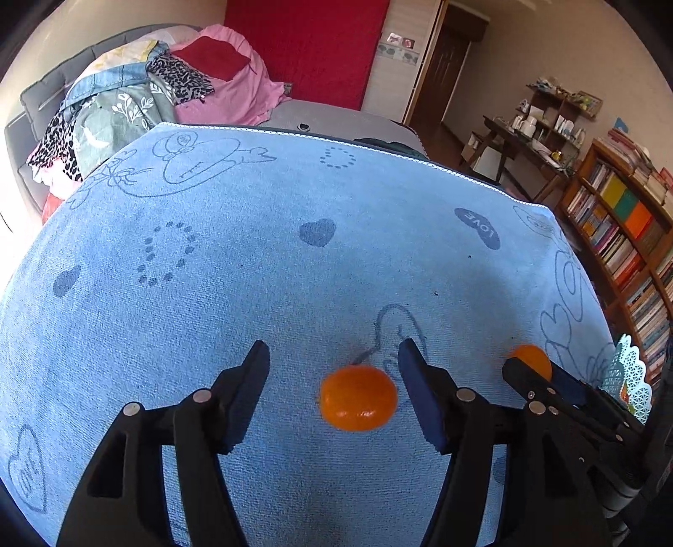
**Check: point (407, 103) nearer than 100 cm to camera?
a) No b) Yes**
a

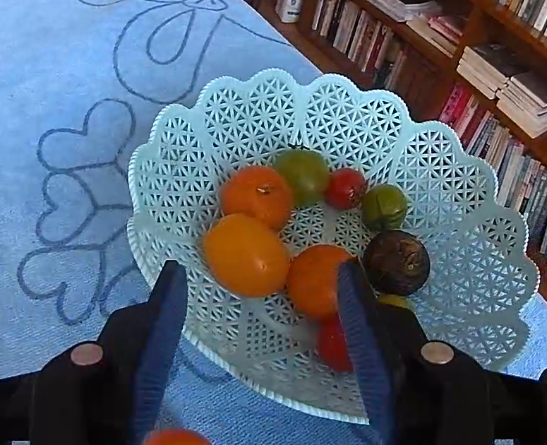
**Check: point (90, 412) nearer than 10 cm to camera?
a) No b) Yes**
b

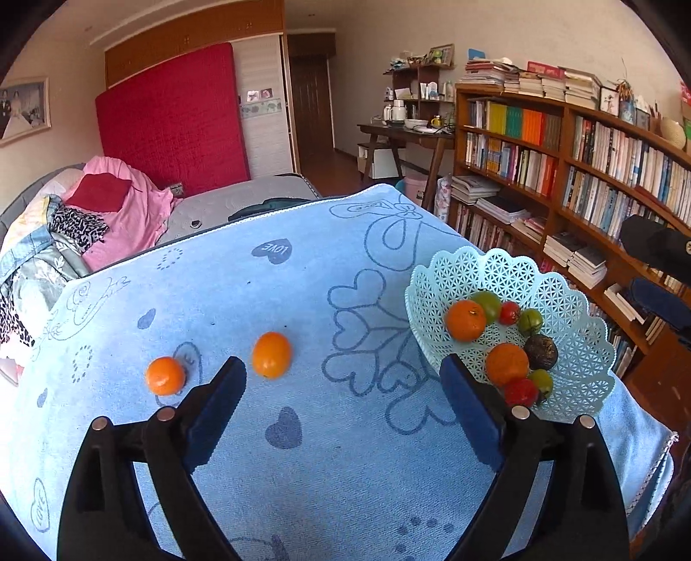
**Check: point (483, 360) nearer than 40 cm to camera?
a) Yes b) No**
a

